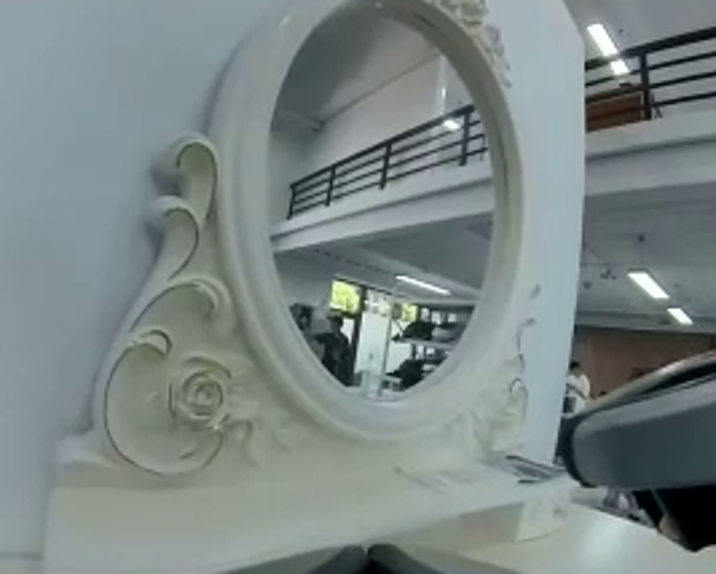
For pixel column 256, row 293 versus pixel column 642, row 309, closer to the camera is pixel column 256, row 293.
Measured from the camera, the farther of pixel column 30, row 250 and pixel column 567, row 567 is pixel column 567, row 567.
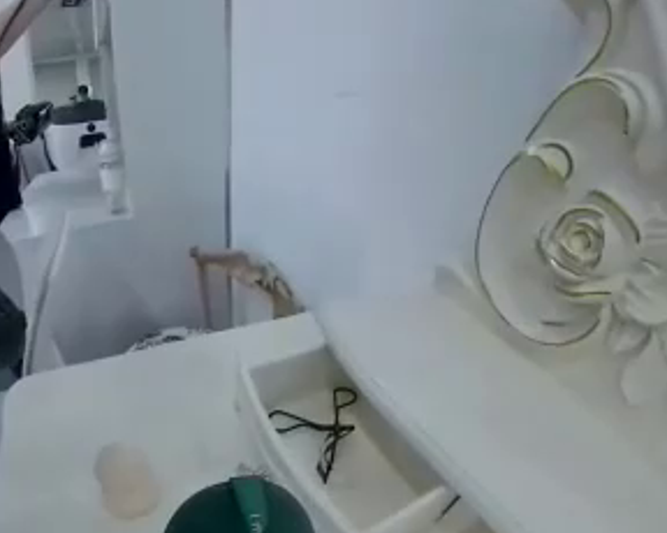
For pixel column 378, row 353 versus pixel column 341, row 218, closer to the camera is pixel column 378, row 353.
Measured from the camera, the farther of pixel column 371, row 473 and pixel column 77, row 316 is pixel column 77, row 316.
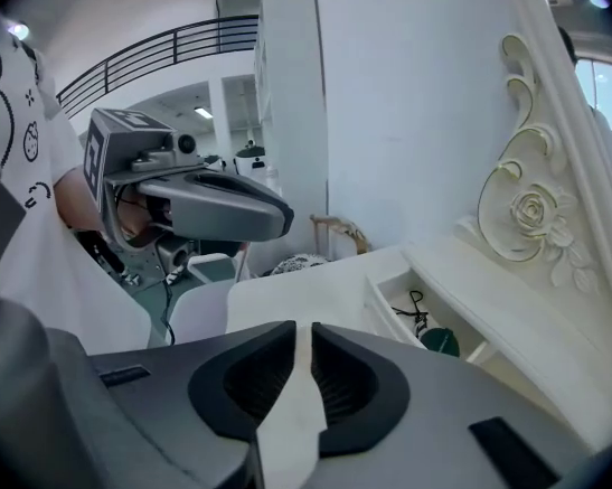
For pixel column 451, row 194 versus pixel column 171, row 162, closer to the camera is pixel column 171, row 162.
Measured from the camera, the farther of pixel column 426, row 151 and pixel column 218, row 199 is pixel column 426, row 151.
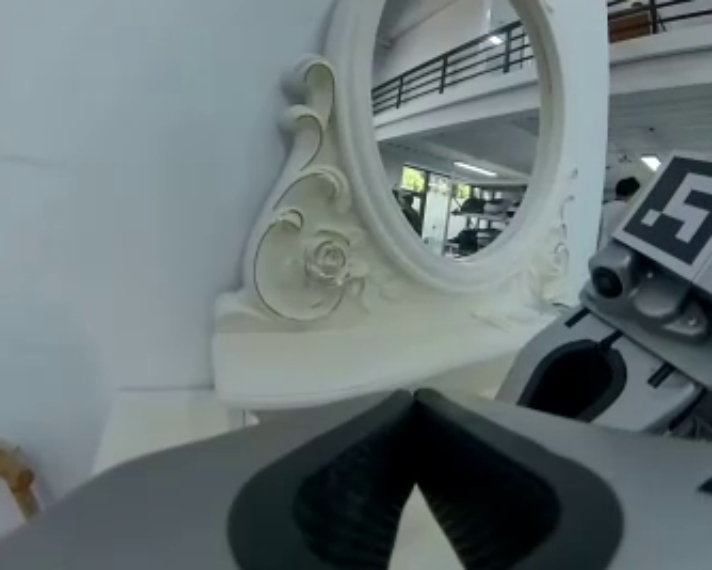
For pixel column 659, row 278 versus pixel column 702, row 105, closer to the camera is pixel column 659, row 278.
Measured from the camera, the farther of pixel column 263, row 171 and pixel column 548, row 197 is pixel column 548, row 197.
